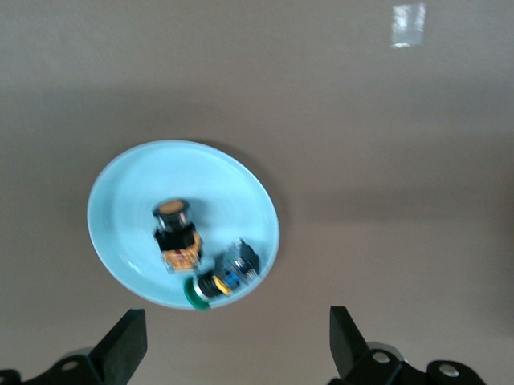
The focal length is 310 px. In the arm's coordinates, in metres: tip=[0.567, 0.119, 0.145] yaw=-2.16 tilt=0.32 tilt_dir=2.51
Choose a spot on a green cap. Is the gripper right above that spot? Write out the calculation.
Green cap: at (195, 300)
Spot straight below the gripper: (250, 197)
Error right in the picture ~ -0.059 m
Error up in the picture ~ -0.103 m
Picture right, in the arm's axes = (cos(yaw), sin(yaw)) = (cos(-2.16), sin(-2.16)) = (-0.556, -0.831)
Picture up, in the arm's axes = (-sin(yaw), cos(yaw)) = (0.831, -0.556)
Move = error right * picture right + error up * picture up = -0.059 * (-0.556, -0.831) + (-0.103) * (0.831, -0.556) = (-0.053, 0.106) m
New position = tip + move = (0.567, 0.119) + (-0.053, 0.106) = (0.514, 0.225) m
Length of the move = sqrt((-0.053)**2 + 0.106**2) = 0.119 m
Lined up (within 0.02 m)? 0.119 >= 0.02, so no
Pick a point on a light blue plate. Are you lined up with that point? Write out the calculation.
Light blue plate: at (233, 208)
Spot straight below the gripper: (250, 197)
Error right in the picture ~ -0.018 m
Error up in the picture ~ -0.012 m
Picture right, in the arm's axes = (cos(yaw), sin(yaw)) = (cos(-2.16), sin(-2.16)) = (-0.556, -0.831)
Picture up, in the arm's axes = (-sin(yaw), cos(yaw)) = (0.831, -0.556)
Move = error right * picture right + error up * picture up = -0.018 * (-0.556, -0.831) + (-0.012) * (0.831, -0.556) = (0.000, 0.022) m
New position = tip + move = (0.567, 0.119) + (0.000, 0.022) = (0.567, 0.141) m
Length of the move = sqrt(0.000**2 + 0.022**2) = 0.022 m
Lined up (within 0.02 m)? 0.022 >= 0.02, so no
